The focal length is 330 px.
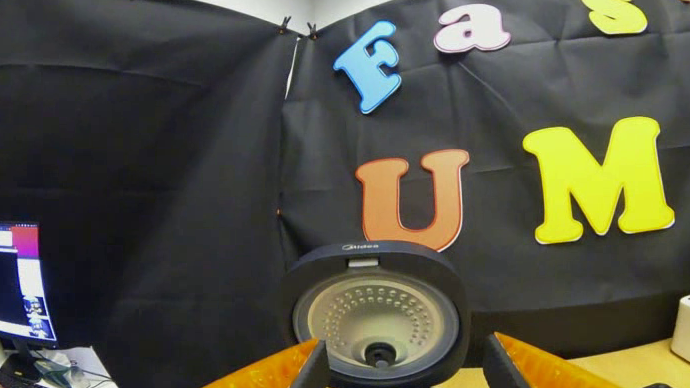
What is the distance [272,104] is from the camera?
1.037 metres

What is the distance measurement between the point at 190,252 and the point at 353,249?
675 millimetres

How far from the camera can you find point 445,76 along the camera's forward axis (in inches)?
30.00

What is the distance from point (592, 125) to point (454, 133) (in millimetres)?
333

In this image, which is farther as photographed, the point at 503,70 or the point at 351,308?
the point at 503,70

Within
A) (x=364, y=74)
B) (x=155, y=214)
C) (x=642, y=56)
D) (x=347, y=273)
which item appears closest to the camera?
(x=347, y=273)

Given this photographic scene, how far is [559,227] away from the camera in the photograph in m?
0.545

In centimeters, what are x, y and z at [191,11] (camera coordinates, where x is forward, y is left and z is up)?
(82.0, 56.7, 69.8)

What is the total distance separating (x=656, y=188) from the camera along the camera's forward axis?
409 mm

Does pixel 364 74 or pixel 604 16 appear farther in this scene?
pixel 364 74

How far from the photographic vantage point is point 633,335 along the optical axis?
0.416m

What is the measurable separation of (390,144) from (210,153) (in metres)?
0.522

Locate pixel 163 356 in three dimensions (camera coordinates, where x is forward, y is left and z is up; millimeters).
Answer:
(662, 534, -482)

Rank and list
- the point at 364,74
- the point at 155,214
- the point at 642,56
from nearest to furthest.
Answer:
the point at 642,56 < the point at 155,214 < the point at 364,74

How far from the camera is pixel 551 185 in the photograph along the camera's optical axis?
56.5cm

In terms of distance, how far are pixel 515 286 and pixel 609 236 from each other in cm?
24.2

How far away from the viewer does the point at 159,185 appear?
76.5 centimetres

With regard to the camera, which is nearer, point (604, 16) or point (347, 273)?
point (347, 273)

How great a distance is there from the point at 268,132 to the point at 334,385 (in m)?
0.870

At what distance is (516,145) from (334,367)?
2.016 feet

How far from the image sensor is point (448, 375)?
312 mm

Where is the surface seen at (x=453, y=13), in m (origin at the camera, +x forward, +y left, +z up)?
(0.761, -0.287, 0.618)

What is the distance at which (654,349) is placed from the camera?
0.361 m
